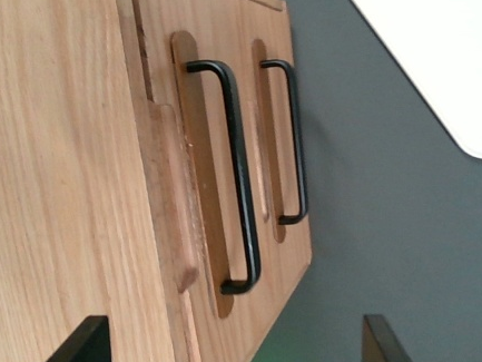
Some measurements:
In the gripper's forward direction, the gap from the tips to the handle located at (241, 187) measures 14.5 centimeters.
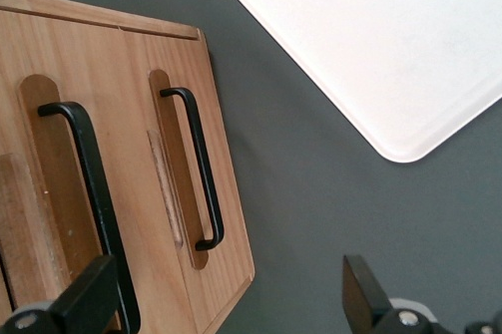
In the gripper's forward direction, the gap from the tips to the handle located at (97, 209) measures 8.8 centimeters.
